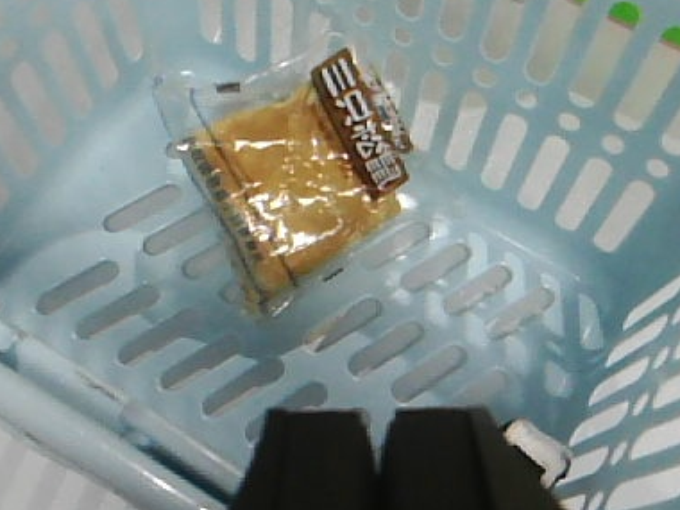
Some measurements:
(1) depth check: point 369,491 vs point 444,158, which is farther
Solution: Point 444,158 is the more distant one.
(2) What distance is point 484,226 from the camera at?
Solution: Maybe 41.9 centimetres.
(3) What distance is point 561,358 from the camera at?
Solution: 39.6 centimetres, roughly.
